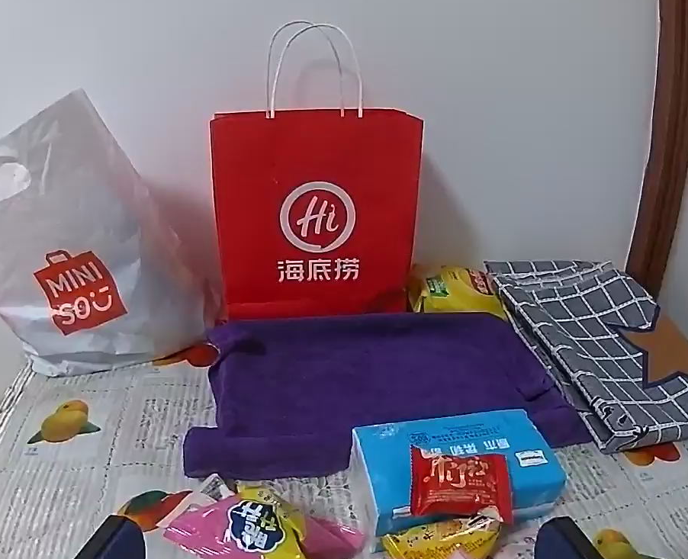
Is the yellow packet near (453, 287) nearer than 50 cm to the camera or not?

no

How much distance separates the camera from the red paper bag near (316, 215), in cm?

roughly 52.8 cm

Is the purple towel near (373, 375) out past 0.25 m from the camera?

yes

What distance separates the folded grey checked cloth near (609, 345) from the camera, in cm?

roughly 54.7 cm

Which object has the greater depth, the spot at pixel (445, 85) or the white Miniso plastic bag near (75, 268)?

the spot at pixel (445, 85)

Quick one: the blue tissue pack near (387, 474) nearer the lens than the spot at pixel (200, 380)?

yes

